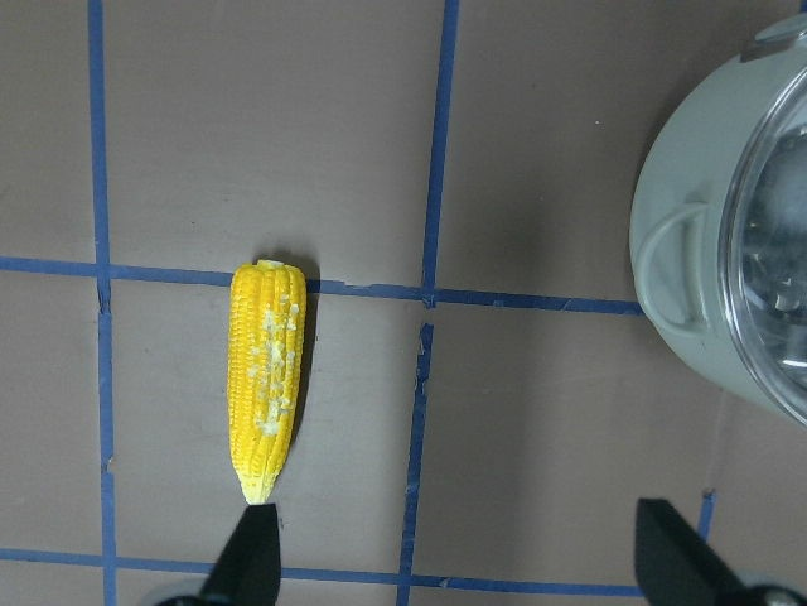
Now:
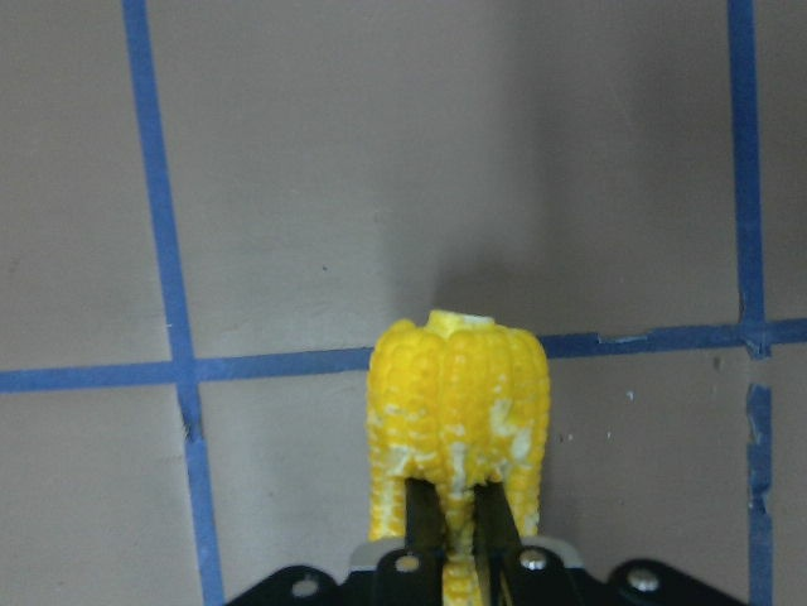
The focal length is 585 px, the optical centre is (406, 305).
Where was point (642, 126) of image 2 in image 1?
[380, 172]
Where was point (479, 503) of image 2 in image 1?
on the gripper
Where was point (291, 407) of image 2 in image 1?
[165, 300]
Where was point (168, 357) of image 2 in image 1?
[93, 261]
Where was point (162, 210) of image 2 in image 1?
[99, 174]
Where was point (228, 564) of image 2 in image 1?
[117, 388]
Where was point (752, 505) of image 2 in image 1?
[416, 388]
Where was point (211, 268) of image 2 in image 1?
[125, 212]
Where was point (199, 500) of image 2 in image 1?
[103, 348]
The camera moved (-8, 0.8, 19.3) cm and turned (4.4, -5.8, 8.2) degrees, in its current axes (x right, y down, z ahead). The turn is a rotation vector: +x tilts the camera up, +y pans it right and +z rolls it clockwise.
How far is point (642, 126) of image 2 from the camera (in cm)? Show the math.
Match in image 1: (380, 172)
Lens distortion: small
With the camera's turn undone = (380, 172) rotated by (-4.4, 5.8, -8.2) degrees = (424, 219)
Disparity in x = 424 - 642 = -218 px
Pixels from centre = 424 - 406 = 18 px
Depth = (focal length * move right - pixels from centre * move ahead) / disparity = (585 * (-8) - 18 * 19.3) / (-218) = (-4680 - 347.4) / (-218) = -5027.4 / (-218) = 23.1 cm
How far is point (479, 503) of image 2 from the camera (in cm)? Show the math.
Match in image 1: it moves with the camera, so can't triangulate
Depth by eye ~ 14.5 cm
